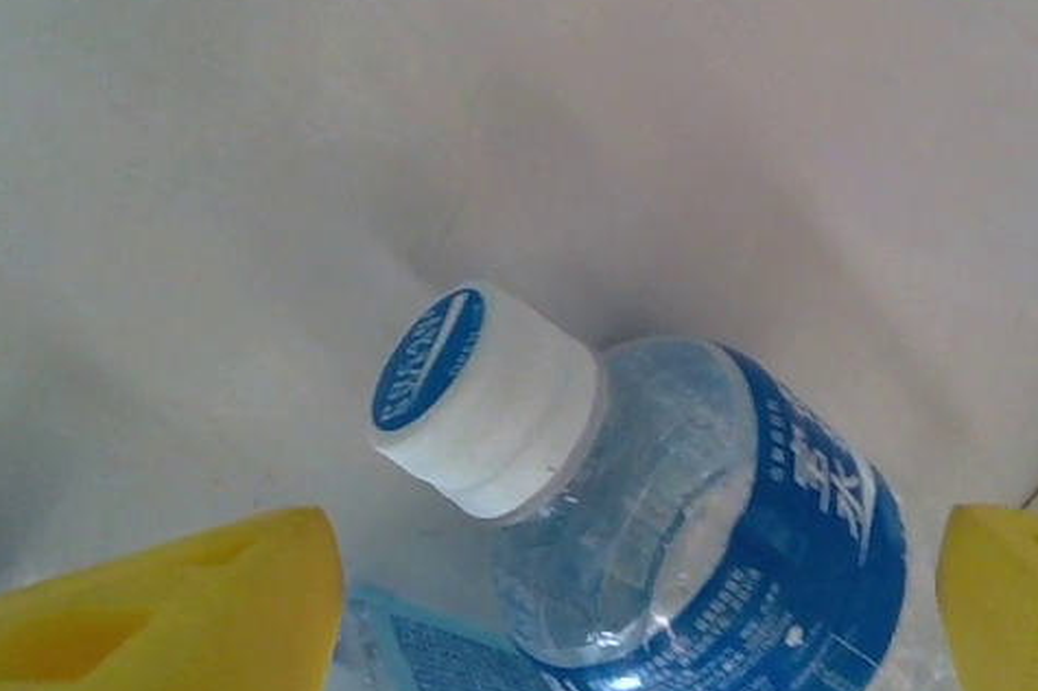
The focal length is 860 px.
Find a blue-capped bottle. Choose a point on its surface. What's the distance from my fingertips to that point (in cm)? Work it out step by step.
Where the fingertips would meet: at (636, 548), depth ≈ 9.4 cm
Blue-capped bottle: at (704, 578), depth ≈ 12.4 cm
Ahead = object depth − fingertip depth = 12.4 − 9.4 = 3.0 cm
Right of the fingertips ≈ 1.0 cm
Down from the fingertips ≈ 1.6 cm
Total distance = √(ahead² + right² + down²) = √(3.0² + 1.0² + 1.6²) = 3.5 cm
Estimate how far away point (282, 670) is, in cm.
8.1
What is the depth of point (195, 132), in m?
0.14
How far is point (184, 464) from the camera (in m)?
0.14
